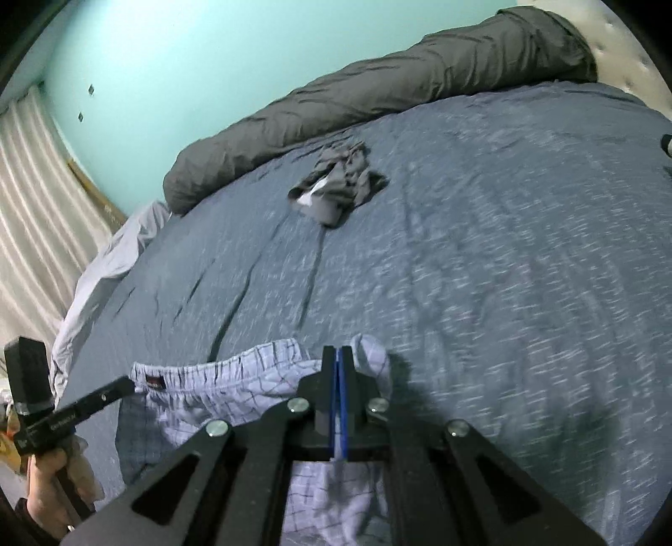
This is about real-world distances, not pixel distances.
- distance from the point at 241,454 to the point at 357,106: 797 mm.
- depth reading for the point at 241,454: 62 mm.
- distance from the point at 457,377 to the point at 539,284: 97 mm.
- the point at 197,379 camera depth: 173 mm.
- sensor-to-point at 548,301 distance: 141 mm.
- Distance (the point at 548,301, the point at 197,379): 271 mm.
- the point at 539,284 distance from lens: 153 mm.
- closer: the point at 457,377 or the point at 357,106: The point at 457,377.
